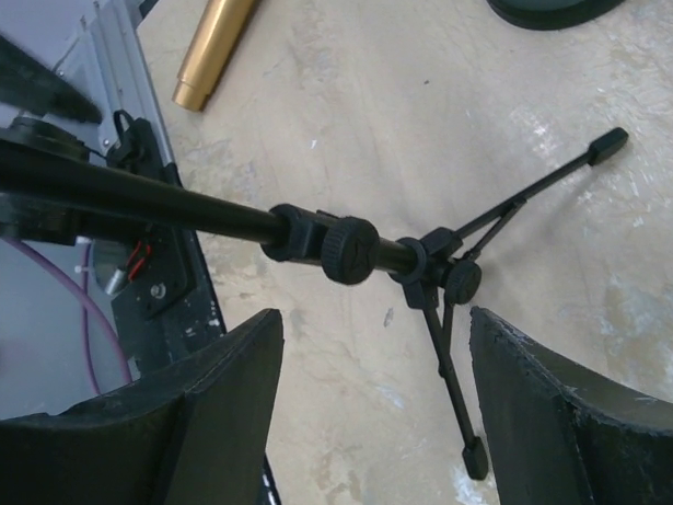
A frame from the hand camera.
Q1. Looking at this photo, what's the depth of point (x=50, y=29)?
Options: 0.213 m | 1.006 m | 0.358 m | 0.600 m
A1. 0.600 m

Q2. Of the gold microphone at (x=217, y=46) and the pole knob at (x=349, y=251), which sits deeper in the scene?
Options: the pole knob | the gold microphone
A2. the gold microphone

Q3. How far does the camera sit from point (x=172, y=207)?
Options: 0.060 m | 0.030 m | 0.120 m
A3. 0.120 m

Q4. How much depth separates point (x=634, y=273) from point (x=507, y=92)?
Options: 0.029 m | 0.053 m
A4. 0.053 m

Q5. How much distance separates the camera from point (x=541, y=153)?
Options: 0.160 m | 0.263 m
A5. 0.263 m

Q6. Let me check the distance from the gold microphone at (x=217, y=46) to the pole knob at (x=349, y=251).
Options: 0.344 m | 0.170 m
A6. 0.344 m

